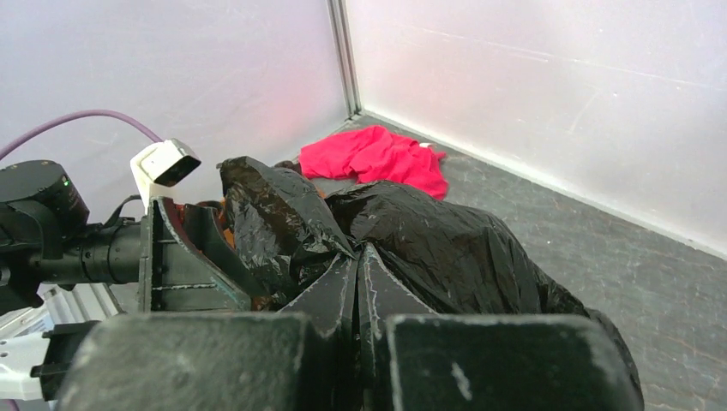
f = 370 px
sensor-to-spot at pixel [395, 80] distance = 0.881 m
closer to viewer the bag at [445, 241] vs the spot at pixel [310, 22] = the bag at [445, 241]
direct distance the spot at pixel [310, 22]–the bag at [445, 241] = 0.809 m
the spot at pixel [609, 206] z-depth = 0.654 m
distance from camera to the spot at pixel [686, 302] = 0.518 m
